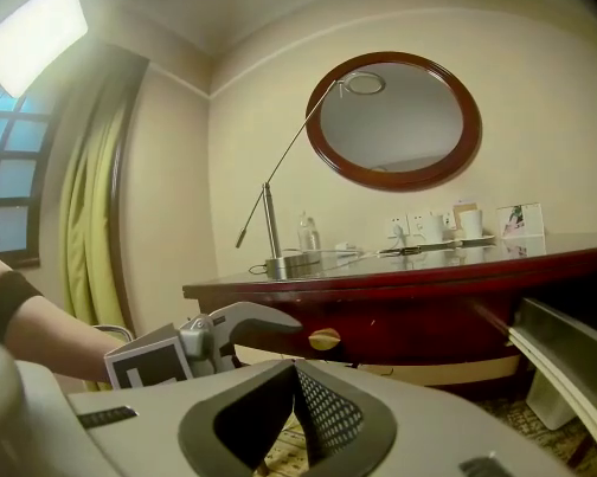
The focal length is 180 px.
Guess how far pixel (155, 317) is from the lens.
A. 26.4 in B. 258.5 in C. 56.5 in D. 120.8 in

A

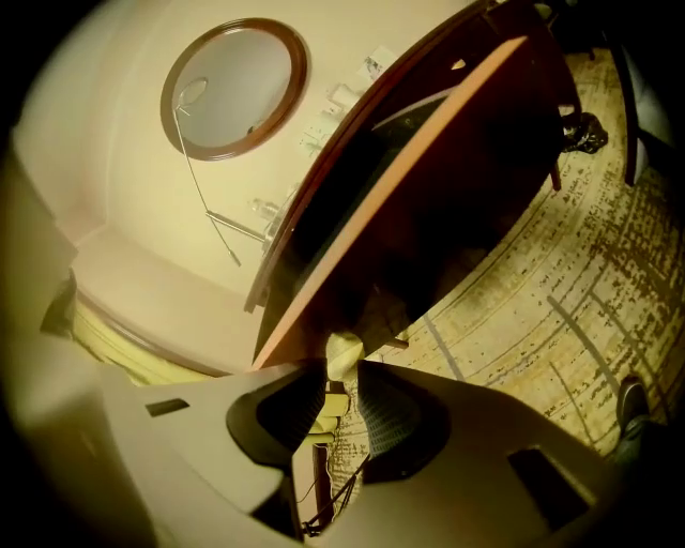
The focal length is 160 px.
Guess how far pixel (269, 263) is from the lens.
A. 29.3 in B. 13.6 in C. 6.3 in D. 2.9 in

B

